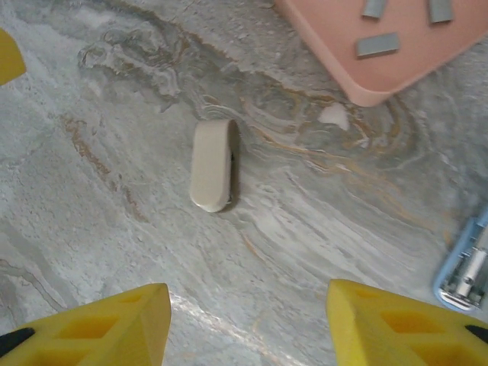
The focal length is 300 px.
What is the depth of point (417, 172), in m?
0.20
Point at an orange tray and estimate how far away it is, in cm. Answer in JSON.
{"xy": [358, 91], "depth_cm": 17.6}
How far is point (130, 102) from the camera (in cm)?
24.7
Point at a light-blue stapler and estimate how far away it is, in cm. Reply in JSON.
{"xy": [465, 268], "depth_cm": 17.9}
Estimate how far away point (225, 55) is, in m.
0.23
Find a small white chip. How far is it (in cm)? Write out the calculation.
Pixel: (377, 45)
Endpoints: (357, 49), (399, 41)
Size in the image = sqrt((399 - 357)**2 + (49 - 41)**2) = 43 px
Actual size ~ 2.8 cm
Distance = focal length * actual size / size in the image = 300 * 2.8 / 43 = 19.5 cm
